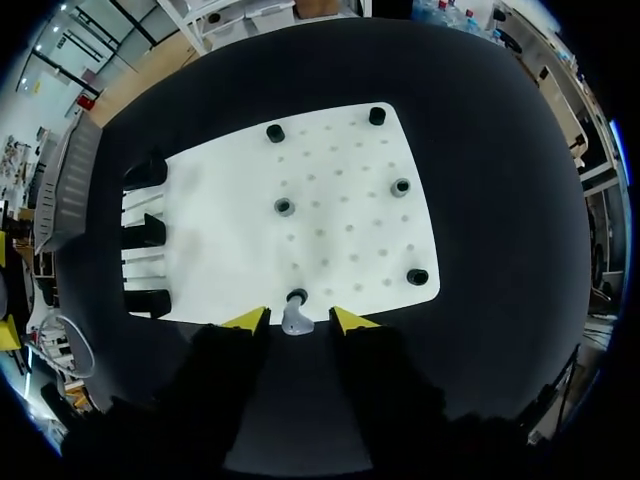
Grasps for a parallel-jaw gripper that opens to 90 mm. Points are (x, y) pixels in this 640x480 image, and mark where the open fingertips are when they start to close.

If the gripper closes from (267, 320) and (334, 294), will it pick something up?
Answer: Yes

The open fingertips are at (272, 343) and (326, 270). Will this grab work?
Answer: Yes

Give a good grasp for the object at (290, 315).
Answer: [[274, 318], [325, 296]]

